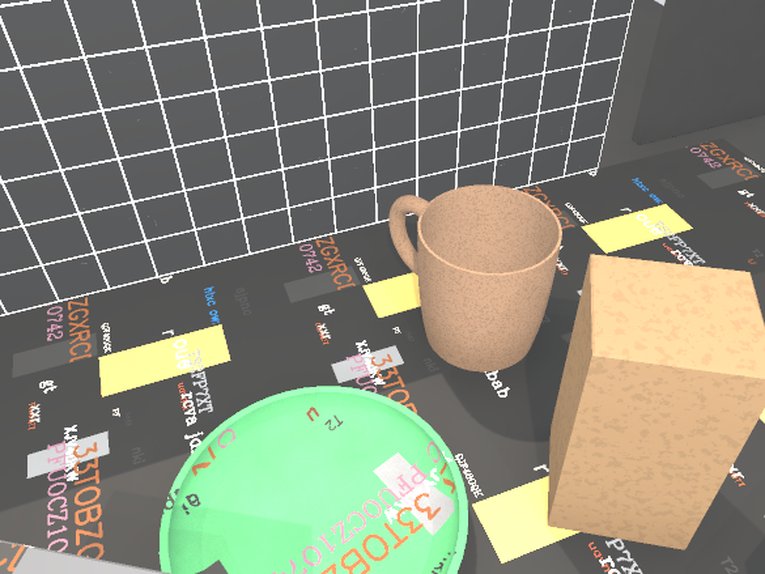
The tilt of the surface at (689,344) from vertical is 90°.
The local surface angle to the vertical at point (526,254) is 3°.
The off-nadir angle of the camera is 46°.
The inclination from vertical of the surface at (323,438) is 90°.
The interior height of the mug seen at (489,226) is 0.075 m.
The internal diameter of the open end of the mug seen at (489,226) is 0.070 m.
